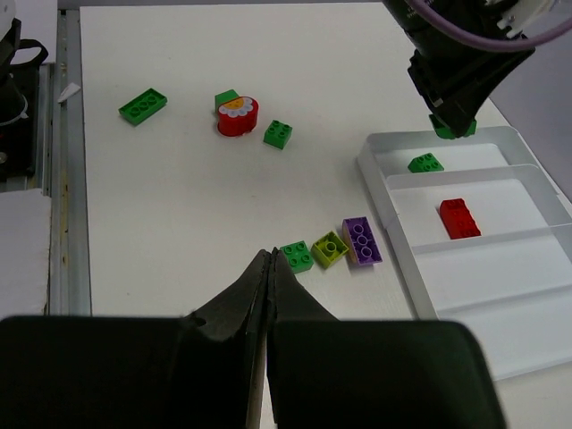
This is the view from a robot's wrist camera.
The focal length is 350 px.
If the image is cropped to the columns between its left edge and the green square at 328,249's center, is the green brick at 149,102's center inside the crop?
yes
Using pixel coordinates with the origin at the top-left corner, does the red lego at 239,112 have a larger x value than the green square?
no
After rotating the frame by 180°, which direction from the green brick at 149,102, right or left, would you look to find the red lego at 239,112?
left
